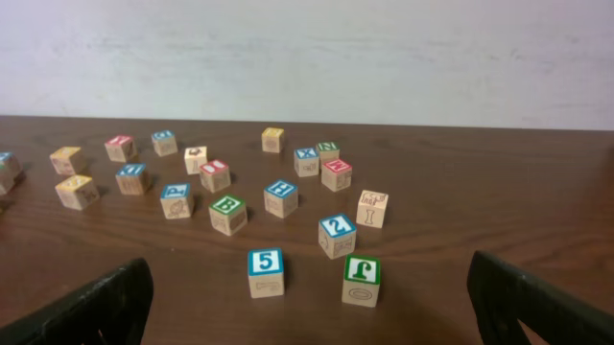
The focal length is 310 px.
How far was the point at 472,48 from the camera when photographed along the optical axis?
52.1 centimetres

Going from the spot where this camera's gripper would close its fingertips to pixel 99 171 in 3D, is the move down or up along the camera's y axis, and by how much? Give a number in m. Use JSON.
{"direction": "up", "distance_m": 0.035}

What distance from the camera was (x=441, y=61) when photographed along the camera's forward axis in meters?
0.538

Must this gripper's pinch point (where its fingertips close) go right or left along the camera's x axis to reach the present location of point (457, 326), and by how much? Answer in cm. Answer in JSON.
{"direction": "right", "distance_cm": 12.7}

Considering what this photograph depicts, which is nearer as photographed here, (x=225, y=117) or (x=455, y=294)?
(x=455, y=294)

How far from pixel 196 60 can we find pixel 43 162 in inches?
11.71

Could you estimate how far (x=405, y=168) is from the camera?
47.0 cm

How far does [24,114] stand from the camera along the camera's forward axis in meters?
0.659

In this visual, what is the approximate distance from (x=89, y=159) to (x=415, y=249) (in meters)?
0.501

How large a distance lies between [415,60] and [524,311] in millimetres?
540

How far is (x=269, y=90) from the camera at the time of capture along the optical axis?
591 mm

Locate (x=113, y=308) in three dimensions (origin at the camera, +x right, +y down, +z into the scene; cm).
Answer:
(-4.6, 3.3, 7.4)

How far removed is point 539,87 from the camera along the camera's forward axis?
21.52 inches

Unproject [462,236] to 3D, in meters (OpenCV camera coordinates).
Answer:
(0.177, 0.073, 0.344)

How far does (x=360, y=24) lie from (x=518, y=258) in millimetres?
410

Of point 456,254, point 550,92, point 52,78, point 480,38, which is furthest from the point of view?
point 52,78

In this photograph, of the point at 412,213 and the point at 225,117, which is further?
the point at 225,117

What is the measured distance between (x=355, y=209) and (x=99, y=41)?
555mm

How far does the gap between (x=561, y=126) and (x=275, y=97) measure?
543 mm

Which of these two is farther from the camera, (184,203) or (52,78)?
(52,78)

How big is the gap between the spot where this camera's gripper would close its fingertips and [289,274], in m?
0.216

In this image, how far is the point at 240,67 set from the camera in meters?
0.572

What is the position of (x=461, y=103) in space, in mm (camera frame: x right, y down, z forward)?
(292, -126, 573)

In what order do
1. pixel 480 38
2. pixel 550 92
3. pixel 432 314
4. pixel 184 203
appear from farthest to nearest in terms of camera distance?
pixel 550 92, pixel 480 38, pixel 184 203, pixel 432 314

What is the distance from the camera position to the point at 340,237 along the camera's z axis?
30.4 cm

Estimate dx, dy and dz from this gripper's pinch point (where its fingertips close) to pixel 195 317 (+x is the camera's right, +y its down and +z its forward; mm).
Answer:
(-92, 90, 168)

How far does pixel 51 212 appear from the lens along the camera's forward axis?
383 mm
